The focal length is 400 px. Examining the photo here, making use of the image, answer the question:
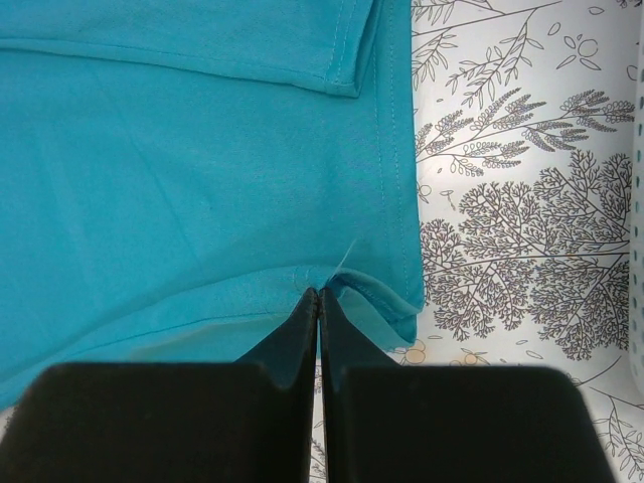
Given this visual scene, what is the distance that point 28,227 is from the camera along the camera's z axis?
0.257 meters

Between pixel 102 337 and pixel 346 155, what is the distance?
0.648 ft

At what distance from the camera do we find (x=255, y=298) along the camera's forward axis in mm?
224

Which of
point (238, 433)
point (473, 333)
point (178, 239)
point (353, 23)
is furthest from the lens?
point (178, 239)

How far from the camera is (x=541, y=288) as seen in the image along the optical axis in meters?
0.204

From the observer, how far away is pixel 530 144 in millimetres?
193

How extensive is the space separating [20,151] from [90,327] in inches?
4.74

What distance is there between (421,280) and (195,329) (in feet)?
0.446

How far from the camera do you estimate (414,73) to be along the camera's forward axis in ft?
0.648

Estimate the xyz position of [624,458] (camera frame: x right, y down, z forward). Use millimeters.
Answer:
(164, 115, 212)

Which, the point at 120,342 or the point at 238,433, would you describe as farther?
the point at 120,342

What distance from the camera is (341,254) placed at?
0.724 feet

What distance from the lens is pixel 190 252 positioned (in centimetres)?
23.8

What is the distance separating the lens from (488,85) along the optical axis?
0.631 feet

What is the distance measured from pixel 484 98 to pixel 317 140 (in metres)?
0.086

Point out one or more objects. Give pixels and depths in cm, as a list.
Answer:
- teal shirt (181, 171): 22.9 cm

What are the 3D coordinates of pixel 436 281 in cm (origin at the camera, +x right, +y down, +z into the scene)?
(6.2, 1.9, 21.4)

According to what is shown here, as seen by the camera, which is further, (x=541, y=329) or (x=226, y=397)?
(x=541, y=329)
